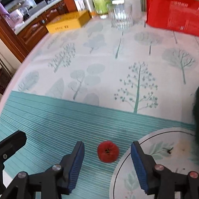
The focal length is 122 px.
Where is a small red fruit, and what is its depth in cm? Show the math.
Pixel: (108, 151)
Endpoints: (97, 153), (119, 150)
Apparent span = √((119 - 97)² + (153 - 150)²) = 22 px
Physical span ≈ 3.3 cm
Distance = focal length · physical span / apparent span = 122 · 3.3 / 22 = 18.3 cm
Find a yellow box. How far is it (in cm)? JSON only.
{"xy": [67, 23], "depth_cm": 37.9}
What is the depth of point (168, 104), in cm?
20.6
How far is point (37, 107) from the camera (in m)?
0.26
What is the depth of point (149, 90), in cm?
22.6
